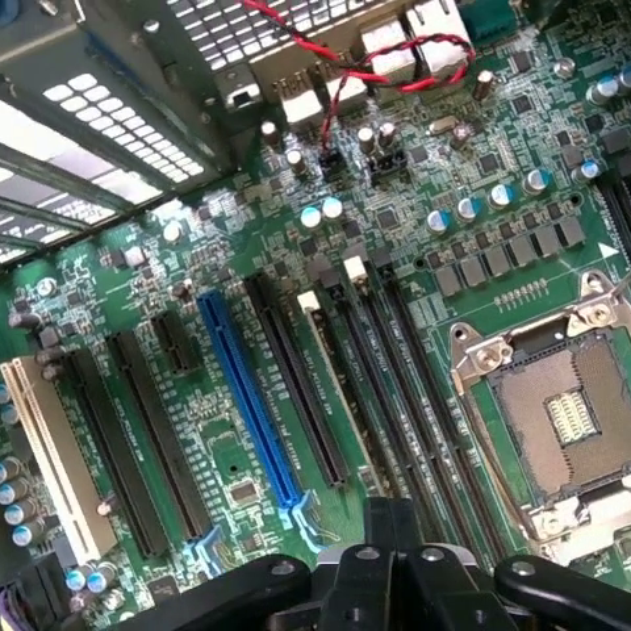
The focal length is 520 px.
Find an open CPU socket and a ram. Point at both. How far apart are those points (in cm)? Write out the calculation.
Open CPU socket: pixel (575, 408), depth ≈ 20.5 cm
Ram: pixel (346, 383), depth ≈ 20.6 cm
Offset in the image plane ≈ 9.2 cm
Depth offset = 20.6 − 20.5 = 0.1 cm
Total distance = √(offset in the image plane² + depth offset²) = √(9.2² + 0.1²) = 9.2 cm
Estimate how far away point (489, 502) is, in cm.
20.7
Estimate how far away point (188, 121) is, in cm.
16.5
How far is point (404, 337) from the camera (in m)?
0.205
